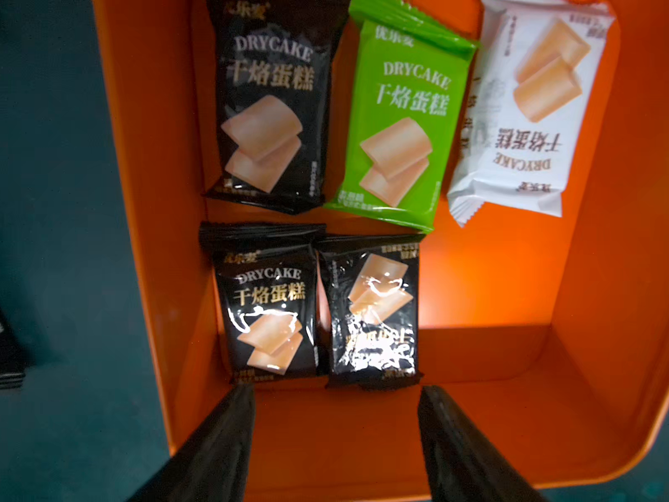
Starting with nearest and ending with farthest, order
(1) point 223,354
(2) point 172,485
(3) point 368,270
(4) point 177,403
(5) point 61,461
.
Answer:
(2) point 172,485 → (4) point 177,403 → (3) point 368,270 → (1) point 223,354 → (5) point 61,461

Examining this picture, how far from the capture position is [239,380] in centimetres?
13.6

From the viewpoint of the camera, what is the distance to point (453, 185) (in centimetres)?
11.9

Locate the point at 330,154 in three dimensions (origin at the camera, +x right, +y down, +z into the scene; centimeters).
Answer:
(-0.1, -3.8, 11.8)

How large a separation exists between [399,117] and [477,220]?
2.48 inches

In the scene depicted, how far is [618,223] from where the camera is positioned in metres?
0.119

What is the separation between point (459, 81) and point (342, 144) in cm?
5.0

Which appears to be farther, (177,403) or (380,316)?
(380,316)

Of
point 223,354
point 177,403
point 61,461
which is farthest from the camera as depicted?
point 61,461

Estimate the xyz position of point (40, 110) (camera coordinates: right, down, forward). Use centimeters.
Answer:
(-11.8, -5.3, 11.4)

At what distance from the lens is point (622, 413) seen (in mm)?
117

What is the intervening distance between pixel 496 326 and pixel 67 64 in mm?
225

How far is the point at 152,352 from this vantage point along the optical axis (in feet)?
0.283

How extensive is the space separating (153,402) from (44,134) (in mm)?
131

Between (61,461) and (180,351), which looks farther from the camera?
(61,461)

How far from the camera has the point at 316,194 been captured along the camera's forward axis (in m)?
0.113

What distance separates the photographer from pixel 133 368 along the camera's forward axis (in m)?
0.151

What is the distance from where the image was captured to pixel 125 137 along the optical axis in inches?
2.79

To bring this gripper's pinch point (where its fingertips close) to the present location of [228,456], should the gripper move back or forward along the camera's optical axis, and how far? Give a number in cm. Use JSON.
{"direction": "back", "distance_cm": 2.5}

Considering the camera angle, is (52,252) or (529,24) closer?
(529,24)

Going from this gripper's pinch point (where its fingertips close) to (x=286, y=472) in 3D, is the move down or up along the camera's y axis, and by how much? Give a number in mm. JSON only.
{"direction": "down", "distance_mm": 36}

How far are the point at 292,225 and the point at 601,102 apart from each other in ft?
0.489

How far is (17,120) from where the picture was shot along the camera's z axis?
11.4cm

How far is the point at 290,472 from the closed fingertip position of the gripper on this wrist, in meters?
0.045

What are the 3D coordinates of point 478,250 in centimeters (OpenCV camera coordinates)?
(7.3, -0.1, 14.1)

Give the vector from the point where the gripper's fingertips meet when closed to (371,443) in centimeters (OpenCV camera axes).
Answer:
(1.5, 3.2, 3.1)

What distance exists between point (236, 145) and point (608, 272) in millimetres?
166
